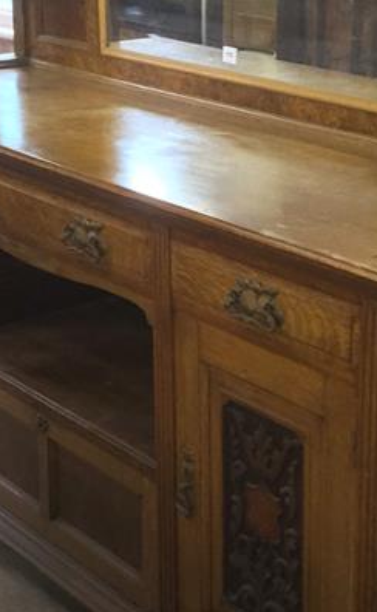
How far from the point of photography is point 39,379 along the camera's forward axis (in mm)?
2361

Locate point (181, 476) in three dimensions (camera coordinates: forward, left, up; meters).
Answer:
(1.97, 0.01, -0.26)

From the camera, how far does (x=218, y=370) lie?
183 centimetres

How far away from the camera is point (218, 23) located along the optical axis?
2342mm

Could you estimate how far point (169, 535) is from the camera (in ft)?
6.70

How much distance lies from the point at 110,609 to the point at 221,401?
21.5 inches

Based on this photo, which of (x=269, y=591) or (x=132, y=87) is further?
(x=132, y=87)

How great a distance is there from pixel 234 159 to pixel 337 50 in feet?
0.93

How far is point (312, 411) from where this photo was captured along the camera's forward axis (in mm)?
1691

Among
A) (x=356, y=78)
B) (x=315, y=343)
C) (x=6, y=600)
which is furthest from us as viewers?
(x=6, y=600)

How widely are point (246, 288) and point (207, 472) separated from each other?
1.14 feet

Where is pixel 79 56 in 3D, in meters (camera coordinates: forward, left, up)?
(2.69, 0.24, 0.54)

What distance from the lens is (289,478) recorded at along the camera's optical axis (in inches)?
70.3

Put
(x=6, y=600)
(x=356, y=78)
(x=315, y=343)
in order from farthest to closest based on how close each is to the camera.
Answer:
(x=6, y=600) > (x=356, y=78) > (x=315, y=343)

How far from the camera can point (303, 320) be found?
165 cm

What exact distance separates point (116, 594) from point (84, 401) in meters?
0.34

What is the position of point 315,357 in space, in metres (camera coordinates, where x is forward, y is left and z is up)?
(1.65, -0.17, -0.07)

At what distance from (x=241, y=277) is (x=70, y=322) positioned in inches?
38.3

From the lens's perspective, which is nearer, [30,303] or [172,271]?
[172,271]

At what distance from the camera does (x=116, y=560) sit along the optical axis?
221cm

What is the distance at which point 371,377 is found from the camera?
1.57 meters

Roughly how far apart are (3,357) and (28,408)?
0.55ft

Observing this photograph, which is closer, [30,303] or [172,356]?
[172,356]
